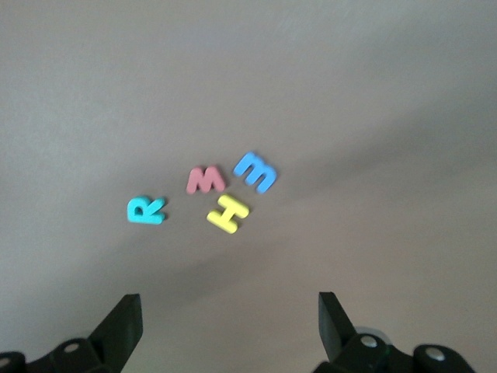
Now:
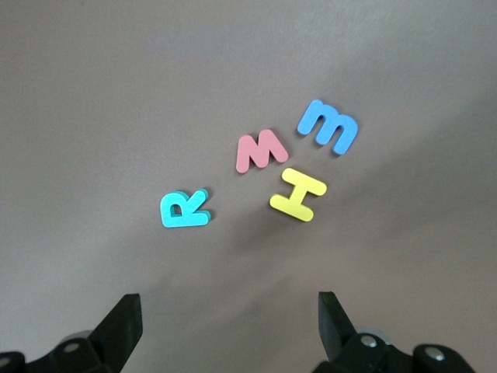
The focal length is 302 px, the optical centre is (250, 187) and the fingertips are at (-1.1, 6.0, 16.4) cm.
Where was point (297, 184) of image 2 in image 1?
[228, 207]
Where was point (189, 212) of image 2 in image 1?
[148, 214]
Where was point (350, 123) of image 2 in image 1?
[271, 173]
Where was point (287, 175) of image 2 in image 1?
[222, 199]
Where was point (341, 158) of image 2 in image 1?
[261, 196]
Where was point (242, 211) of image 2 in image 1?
[187, 219]
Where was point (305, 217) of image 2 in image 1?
[230, 230]
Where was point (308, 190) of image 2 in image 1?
[235, 212]
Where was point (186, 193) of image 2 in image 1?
[148, 199]
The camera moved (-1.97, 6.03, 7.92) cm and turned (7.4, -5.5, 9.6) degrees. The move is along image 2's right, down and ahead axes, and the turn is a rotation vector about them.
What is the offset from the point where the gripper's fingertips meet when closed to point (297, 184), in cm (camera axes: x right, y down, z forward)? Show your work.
Match in image 1: (228, 207)
Lens distortion: small
Without the rotation = (228, 207) rotated by (-7.4, 5.5, -9.6) degrees = (264, 248)
Disparity in y = 248 − 184 = 64 px
Pixels from centre = 248 − 187 = 61 px
Depth = (focal length × move down − pixels from centre × move ahead) / disparity = (302 × 6.03 − 61 × 7.92) / 64 = (1821.06 − 483.12) / 64 = 1337.94 / 64 = 20.9 cm
Right of the camera = (x − centre x) × depth / focal length = (297 − 250) × 20.9 / 302 = 3.3 cm
Down from the camera = (y − centre y) × depth / focal length = (184 − 187) × 20.9 / 302 = -0.2 cm
From the fingertips = (right, down, depth) − fingertips = (3.3, -0.2, 20.9) − (-1.1, 6.0, 16.4) = (4.4, -6.2, 4.5) cm
Between the fingers? no
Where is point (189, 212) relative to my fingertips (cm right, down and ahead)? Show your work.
Match in image 1: (148, 214)
Lens distortion: small
Without the rotation = (148, 214) rotated by (-7.4, 5.5, -9.6) degrees = (186, 267)
Disparity in y = 267 − 212 = 55 px
Pixels from centre = 267 − 187 = 80 px
Depth = (focal length × move down − pixels from centre × move ahead) / disparity = (302 × 6.03 − 80 × 7.92) / 55 = (1821.06 − 633.6) / 55 = 1187.46 / 55 = 21.6 cm
Right of the camera = (x − centre x) × depth / focal length = (189 − 250) × 21.6 / 302 = -4.4 cm
Down from the camera = (y − centre y) × depth / focal length = (212 − 187) × 21.6 / 302 = 1.8 cm
From the fingertips = (right, down, depth) − fingertips = (-4.4, 1.8, 21.6) − (-1.1, 6.0, 16.4) = (-3.3, -4.2, 5.2) cm
Between the fingers? no
